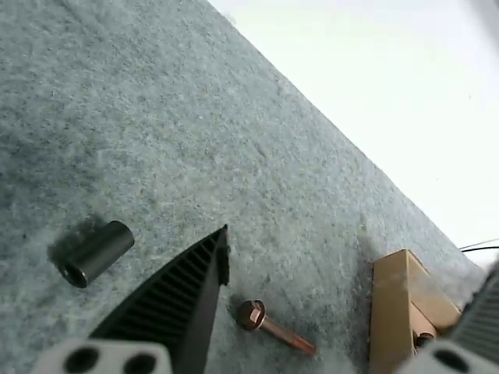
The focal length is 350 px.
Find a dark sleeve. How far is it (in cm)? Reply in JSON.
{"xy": [96, 252], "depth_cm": 16.6}
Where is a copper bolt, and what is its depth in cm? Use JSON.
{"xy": [274, 328], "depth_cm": 23.0}
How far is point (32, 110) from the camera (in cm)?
18.8
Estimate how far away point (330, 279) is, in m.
0.315
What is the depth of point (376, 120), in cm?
47.9
